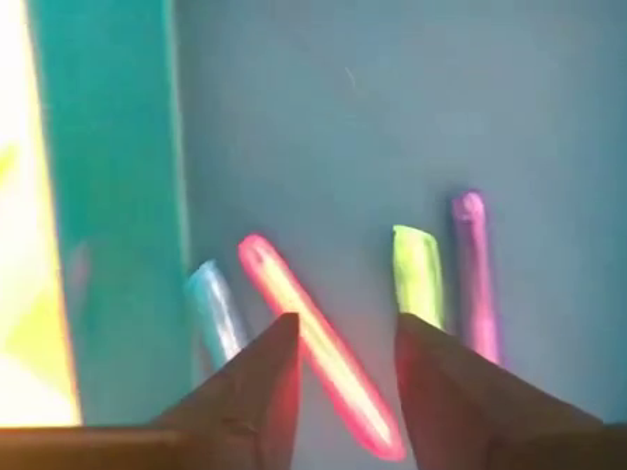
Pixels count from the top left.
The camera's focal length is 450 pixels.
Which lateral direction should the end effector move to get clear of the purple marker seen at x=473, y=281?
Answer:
left
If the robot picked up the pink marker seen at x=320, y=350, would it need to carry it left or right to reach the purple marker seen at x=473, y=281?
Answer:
right
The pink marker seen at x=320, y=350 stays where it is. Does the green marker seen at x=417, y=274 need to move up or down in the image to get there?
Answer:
down
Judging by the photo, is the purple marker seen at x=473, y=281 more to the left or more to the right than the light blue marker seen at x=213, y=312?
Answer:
right
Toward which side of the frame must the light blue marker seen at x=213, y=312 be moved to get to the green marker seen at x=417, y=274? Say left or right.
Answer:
right
